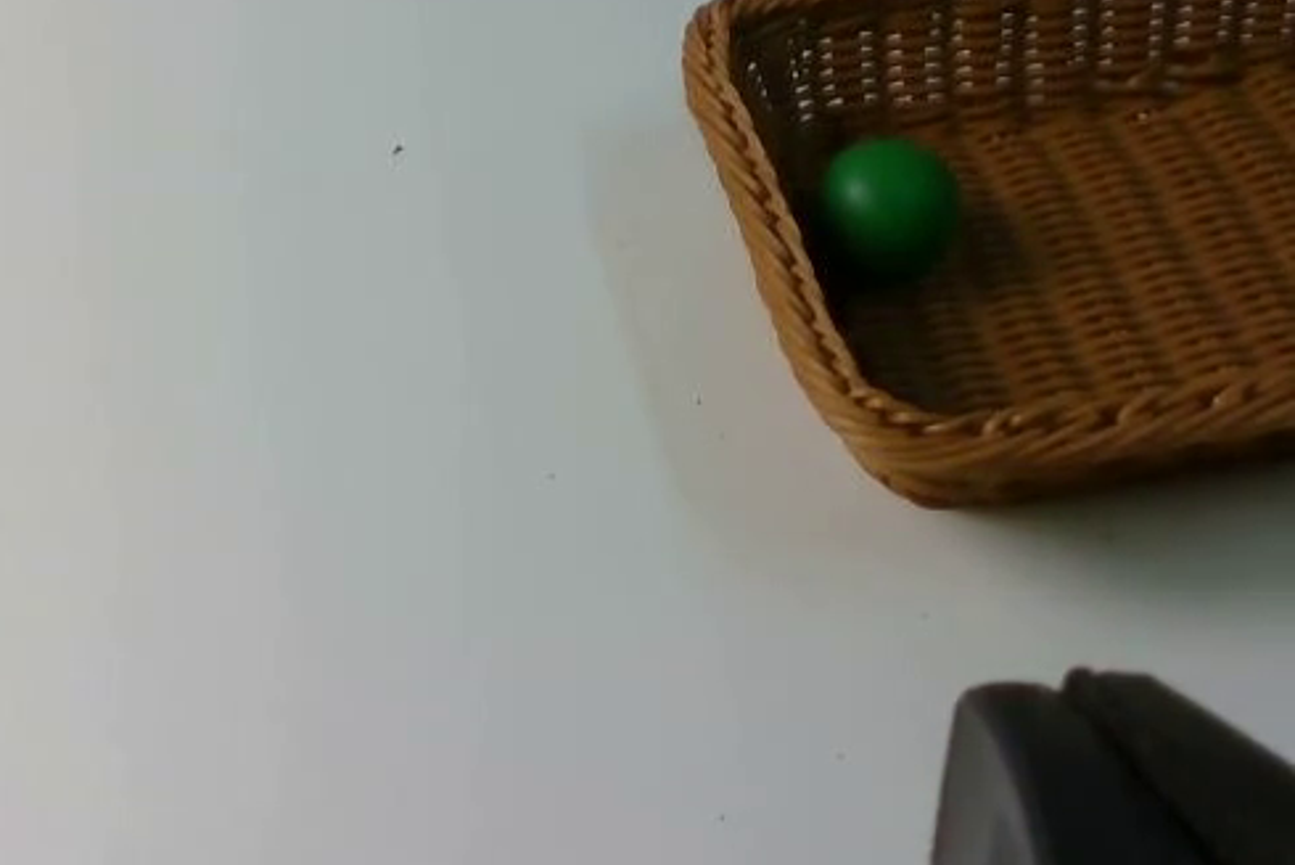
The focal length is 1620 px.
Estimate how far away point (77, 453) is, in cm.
50.3
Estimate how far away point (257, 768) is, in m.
0.429
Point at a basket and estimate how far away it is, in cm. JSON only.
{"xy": [1098, 72], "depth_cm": 55.0}
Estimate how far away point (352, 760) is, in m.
0.429
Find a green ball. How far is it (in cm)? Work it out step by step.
Location: (891, 194)
Edge pixels: (890, 138), (890, 279)
Apparent size = 279 − 138 = 141 px
Actual size ≈ 4.3 cm
Depth = focal length × actual size / apparent size = 1620 × 4.3 / 141 = 49.4 cm
